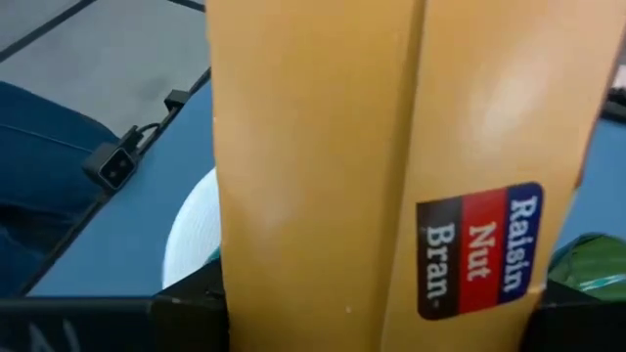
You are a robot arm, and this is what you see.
Looking at the spot at pixel x=611, y=143 and the spot at pixel x=129, y=45, what sits nearer the lens is the spot at pixel x=611, y=143.
Judging by eye, the spot at pixel x=198, y=112 is 519 mm from the camera.
As the crow flies, the spot at pixel x=158, y=43 to the spot at pixel x=198, y=112 is 1853 mm.
The depth gap between the spot at pixel x=56, y=158 and the farther spot at pixel x=158, y=43 is 1415 mm.
